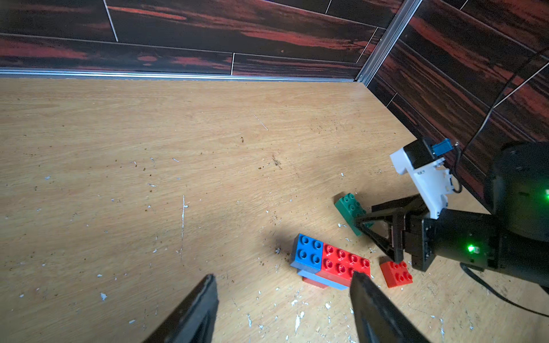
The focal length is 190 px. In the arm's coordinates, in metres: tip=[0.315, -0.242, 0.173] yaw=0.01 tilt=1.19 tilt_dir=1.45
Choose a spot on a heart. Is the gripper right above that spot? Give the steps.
Heart: at (326, 258)
Spot straight below the gripper: (236, 318)
Error right in the image: about 0.090 m
Error up in the image: about 0.052 m
Image right, in the arm's axes = (cos(yaw), sin(yaw)) = (cos(0.01), sin(0.01)) = (1.000, 0.010)
Image up, in the arm's axes = (-sin(yaw), cos(yaw)) = (-0.010, 1.000)
Move = error right * image right + error up * image up = 0.090 * (1.000, 0.010) + 0.052 * (-0.010, 1.000) = (0.089, 0.053) m
New position = tip + move = (0.315, -0.242) + (0.089, 0.053) = (0.404, -0.189) m
Length of the move = sqrt(0.089^2 + 0.053^2) = 0.104 m
Lined up (within 0.02 m)? 0.104 >= 0.02, so no
